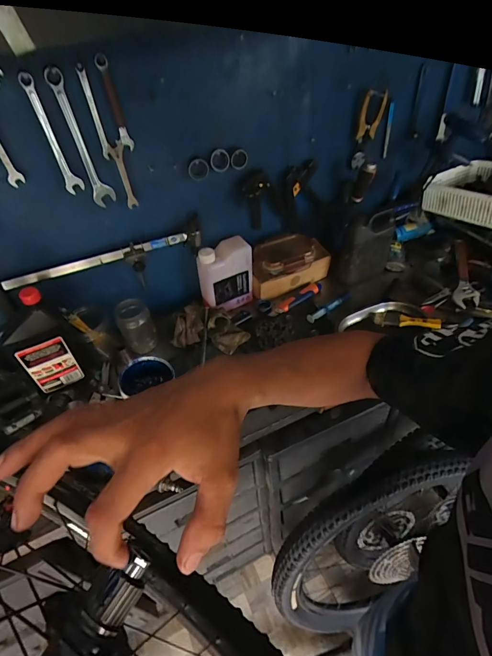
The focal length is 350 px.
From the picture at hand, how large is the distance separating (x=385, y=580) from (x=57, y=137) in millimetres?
1225

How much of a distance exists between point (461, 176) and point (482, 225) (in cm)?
22.2

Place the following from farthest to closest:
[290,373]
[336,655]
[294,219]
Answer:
[336,655], [294,219], [290,373]

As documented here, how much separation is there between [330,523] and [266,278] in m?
0.562

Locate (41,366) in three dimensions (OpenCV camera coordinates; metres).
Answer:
(-0.404, 0.075, 0.693)

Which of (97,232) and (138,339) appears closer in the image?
(97,232)

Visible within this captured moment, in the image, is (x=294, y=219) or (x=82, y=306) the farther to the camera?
(x=294, y=219)

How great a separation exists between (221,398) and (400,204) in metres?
0.941

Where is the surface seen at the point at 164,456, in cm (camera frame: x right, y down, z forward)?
(-5.4, 8.6, 23.5)

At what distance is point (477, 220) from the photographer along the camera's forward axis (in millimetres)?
921

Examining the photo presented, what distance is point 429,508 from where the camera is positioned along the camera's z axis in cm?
98.2

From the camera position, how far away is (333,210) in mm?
899

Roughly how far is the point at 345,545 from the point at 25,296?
98.8 centimetres

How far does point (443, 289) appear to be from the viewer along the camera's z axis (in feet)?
2.858

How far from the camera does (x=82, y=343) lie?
0.760m

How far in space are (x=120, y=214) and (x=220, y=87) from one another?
0.360 meters

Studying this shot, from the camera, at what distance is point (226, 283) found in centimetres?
84.4

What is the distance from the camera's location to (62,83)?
21.23 inches

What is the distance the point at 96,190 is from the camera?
65.3cm

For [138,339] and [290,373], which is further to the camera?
[138,339]

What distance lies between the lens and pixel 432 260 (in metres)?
0.949

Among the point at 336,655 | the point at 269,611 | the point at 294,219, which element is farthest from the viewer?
the point at 269,611

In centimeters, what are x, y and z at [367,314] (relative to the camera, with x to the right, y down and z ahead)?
(29.3, -3.3, 84.8)
